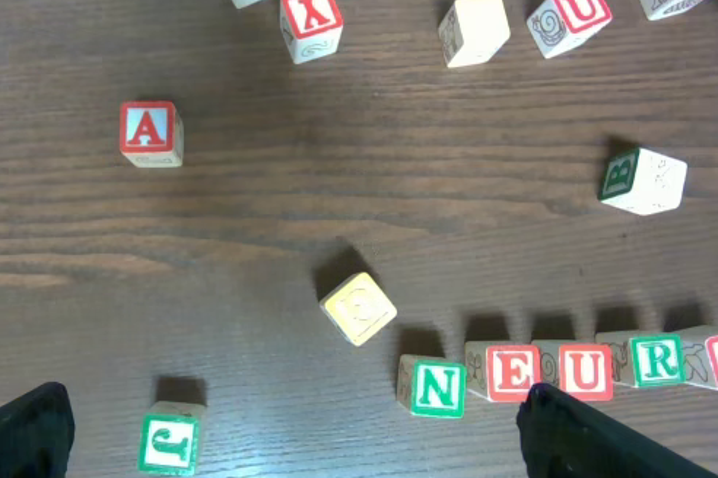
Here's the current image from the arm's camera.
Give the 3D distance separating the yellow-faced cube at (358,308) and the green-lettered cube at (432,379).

Around 5.6 cm.

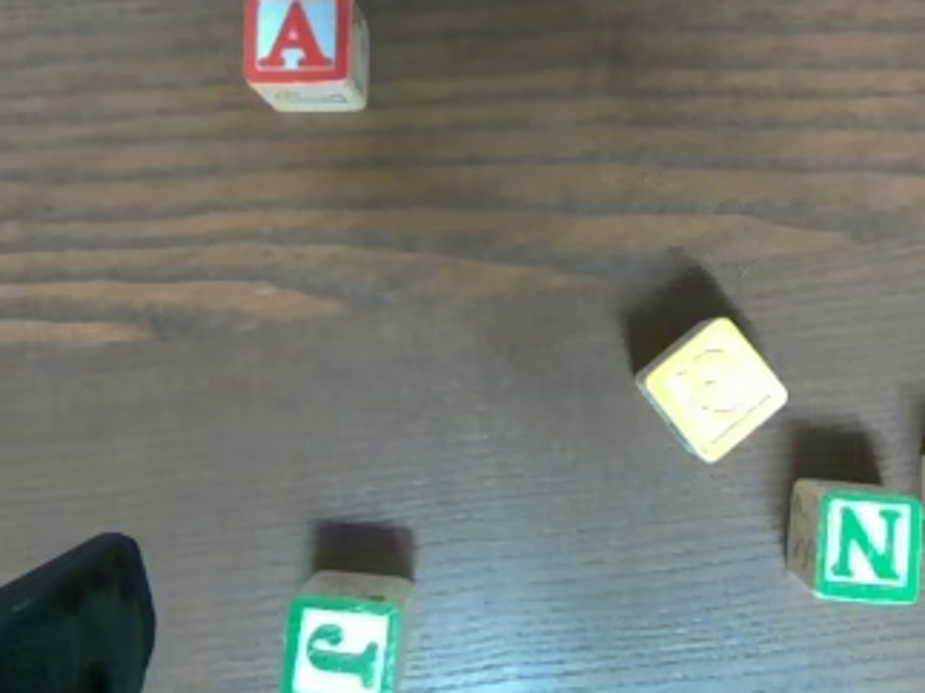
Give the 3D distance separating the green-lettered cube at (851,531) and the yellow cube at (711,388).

Around 5.5 cm.

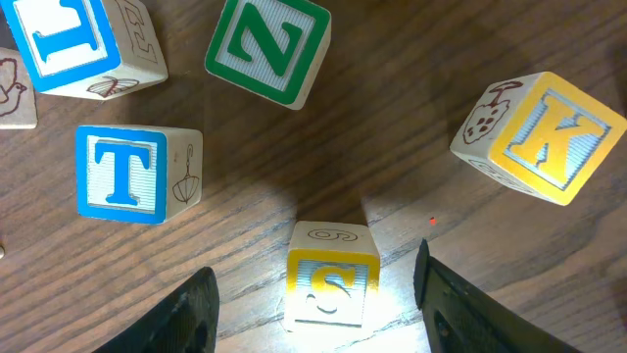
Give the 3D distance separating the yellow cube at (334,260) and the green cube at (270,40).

Around 6.9 cm.

